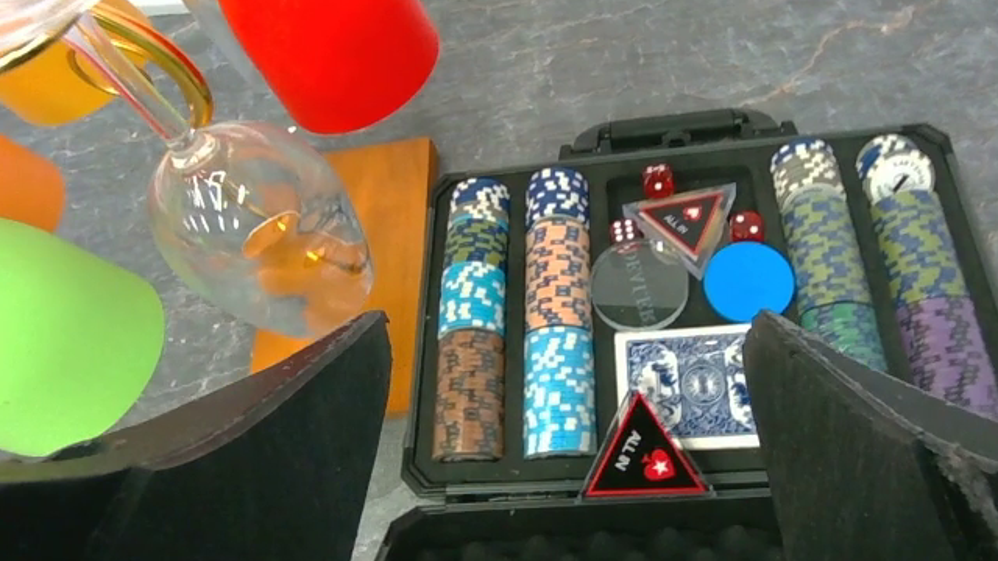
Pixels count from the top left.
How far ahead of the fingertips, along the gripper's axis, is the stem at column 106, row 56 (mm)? 152 mm along the approach axis.
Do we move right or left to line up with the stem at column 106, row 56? left
